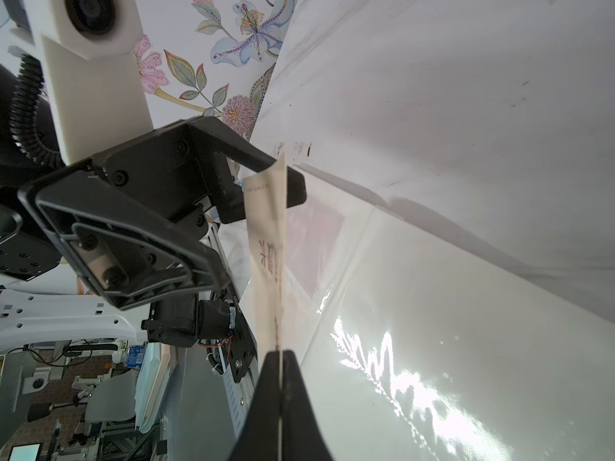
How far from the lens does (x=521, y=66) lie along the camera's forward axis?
0.19 m

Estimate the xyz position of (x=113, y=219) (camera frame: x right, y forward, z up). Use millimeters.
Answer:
(-65, 79, 4)

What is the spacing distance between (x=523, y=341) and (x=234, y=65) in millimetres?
655

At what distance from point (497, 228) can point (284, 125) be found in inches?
14.58

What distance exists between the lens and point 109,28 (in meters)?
0.10

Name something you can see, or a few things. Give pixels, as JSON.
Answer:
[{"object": "card", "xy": [269, 223]}]

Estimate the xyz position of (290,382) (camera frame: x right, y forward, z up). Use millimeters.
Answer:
(-6, 77, -42)

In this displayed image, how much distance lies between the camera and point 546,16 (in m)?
0.18

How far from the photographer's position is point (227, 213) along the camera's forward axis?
161 millimetres

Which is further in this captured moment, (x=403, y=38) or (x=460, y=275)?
(x=403, y=38)

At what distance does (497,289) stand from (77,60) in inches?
9.78

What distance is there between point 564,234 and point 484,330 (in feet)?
0.21

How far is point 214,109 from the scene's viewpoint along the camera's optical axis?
59.1cm

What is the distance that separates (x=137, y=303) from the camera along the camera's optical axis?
110mm

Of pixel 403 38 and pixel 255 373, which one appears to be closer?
pixel 403 38

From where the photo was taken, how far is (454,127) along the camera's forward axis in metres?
0.22

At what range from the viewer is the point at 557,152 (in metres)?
0.17

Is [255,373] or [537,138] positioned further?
[255,373]
